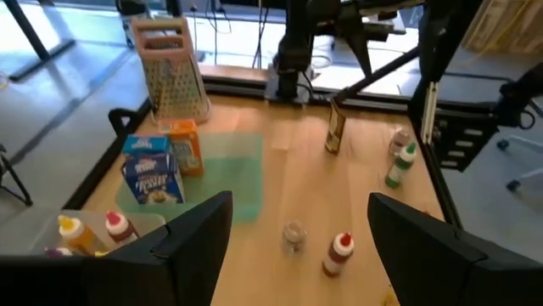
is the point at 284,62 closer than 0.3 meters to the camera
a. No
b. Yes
a
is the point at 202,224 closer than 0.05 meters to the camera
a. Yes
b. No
b
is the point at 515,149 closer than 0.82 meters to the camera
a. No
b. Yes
a
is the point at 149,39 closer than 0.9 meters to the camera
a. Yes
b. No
a
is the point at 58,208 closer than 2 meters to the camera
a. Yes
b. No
a
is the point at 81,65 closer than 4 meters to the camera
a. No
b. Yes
b
